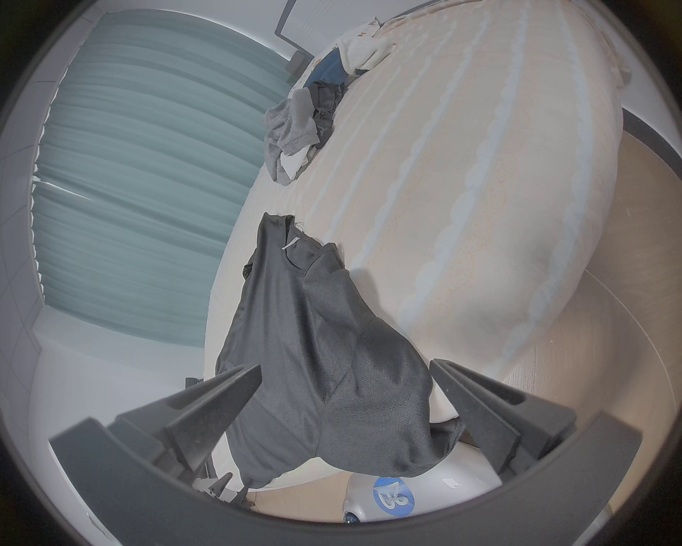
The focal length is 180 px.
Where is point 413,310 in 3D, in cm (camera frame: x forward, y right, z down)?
(13.1, 5.5, 2.8)

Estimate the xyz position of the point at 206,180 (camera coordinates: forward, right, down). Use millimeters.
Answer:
(1240, -1126, -776)

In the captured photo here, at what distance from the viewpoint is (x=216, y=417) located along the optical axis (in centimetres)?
4.9

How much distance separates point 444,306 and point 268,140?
56.4 cm

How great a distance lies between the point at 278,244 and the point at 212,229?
1.611m

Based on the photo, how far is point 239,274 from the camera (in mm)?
597

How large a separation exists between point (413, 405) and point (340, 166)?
316mm

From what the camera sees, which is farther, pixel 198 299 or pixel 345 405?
pixel 198 299

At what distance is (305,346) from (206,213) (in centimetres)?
177.2

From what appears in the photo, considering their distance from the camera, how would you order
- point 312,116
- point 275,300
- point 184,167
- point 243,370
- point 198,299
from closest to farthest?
1. point 243,370
2. point 275,300
3. point 312,116
4. point 184,167
5. point 198,299

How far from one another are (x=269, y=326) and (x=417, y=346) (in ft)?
0.839

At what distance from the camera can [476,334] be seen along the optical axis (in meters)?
0.097

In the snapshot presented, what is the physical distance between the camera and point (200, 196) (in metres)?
1.287

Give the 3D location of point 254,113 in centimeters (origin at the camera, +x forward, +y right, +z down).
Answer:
(112.3, -69.5, -129.3)

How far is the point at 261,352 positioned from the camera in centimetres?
30.4

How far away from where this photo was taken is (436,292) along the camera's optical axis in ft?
0.396

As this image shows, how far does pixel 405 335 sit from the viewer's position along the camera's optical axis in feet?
0.430

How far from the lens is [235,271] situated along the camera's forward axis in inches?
26.55

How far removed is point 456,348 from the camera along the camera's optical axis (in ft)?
0.339

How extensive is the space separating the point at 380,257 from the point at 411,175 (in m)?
0.089

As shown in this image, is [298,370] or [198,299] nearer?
[298,370]

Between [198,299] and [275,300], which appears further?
[198,299]

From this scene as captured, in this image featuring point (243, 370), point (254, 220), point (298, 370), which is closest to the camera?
point (243, 370)
